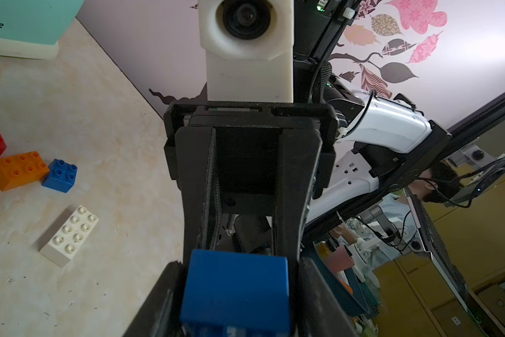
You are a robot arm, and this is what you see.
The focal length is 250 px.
**Tell me the sideways offset of the orange brick @ (x=20, y=169) relative to the end effector. Use m.**
0.256 m to the left

**how far forward along the gripper's pointing direction is the blue brick @ (x=60, y=179) relative to the finger tips
Use m.**
0.211 m

**How far across, left or right, is the blue brick @ (x=60, y=179) from the jaws, in m?**
0.230 m to the left

**From the fingertips, how far forward (along the gripper axis) is the orange brick @ (x=20, y=169), in m?**
0.189 m

